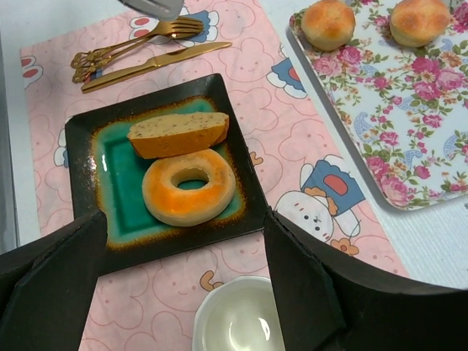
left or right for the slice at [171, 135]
Left
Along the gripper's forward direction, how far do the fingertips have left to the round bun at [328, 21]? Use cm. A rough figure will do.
Approximately 32 cm
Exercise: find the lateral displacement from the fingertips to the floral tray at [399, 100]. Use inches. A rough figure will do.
10 in right
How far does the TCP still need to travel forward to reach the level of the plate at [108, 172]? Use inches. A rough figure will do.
Approximately 7 in
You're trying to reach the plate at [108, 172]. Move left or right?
Left
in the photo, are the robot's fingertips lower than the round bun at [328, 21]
Yes
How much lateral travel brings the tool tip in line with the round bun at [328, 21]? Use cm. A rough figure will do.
16 cm right
